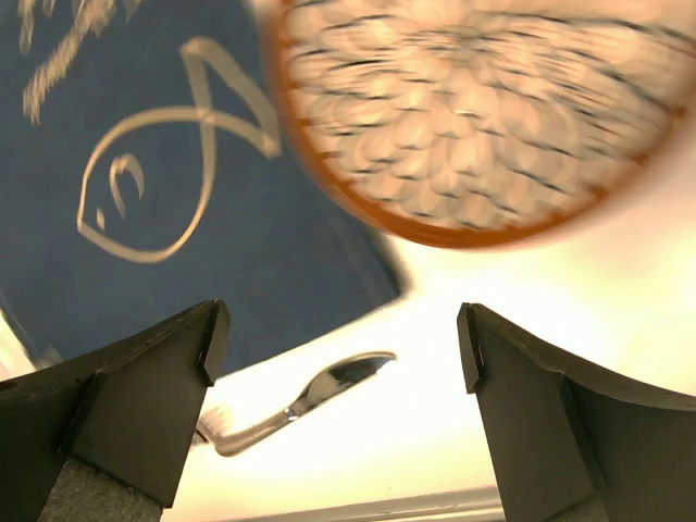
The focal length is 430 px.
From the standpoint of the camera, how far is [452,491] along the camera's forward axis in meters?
0.320

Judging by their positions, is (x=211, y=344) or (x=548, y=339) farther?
(x=548, y=339)

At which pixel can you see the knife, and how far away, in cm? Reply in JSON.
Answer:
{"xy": [315, 394], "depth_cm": 34.1}

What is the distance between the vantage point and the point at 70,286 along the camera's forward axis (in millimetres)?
423

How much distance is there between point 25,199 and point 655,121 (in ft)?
1.666

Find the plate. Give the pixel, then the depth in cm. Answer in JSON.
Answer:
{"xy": [468, 120], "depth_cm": 23.7}

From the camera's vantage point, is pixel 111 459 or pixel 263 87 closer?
pixel 111 459

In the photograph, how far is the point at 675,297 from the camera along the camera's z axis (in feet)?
0.734

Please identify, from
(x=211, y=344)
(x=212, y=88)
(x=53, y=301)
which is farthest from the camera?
(x=53, y=301)

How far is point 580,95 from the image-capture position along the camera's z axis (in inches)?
8.38

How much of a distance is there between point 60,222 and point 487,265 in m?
0.387

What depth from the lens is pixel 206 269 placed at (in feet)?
1.124

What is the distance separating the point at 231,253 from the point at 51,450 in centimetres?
26.4

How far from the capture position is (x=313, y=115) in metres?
0.244

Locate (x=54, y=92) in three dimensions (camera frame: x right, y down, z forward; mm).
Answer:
(-252, -137, 351)

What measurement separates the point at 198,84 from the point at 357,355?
223mm

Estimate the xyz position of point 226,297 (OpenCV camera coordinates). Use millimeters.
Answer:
(-105, 32, 343)

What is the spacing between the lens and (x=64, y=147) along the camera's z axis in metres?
0.366

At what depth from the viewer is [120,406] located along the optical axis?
0.294ft
